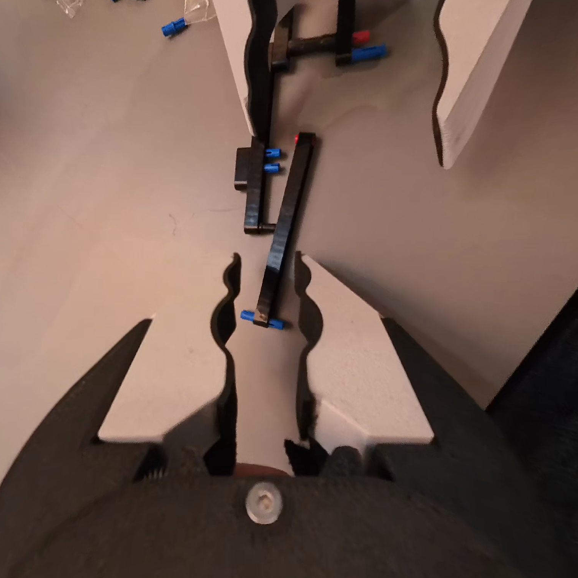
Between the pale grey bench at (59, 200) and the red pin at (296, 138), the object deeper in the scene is the pale grey bench.
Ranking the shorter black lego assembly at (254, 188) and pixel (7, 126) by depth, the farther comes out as pixel (7, 126).
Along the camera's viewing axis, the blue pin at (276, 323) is 16 cm out.
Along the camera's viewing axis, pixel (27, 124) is 20 cm out.
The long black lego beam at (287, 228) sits 16 cm from the camera.
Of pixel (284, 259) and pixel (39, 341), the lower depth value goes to pixel (284, 259).
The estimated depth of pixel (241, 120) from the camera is 17 cm.
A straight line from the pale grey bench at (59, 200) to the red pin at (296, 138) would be 16 cm long.
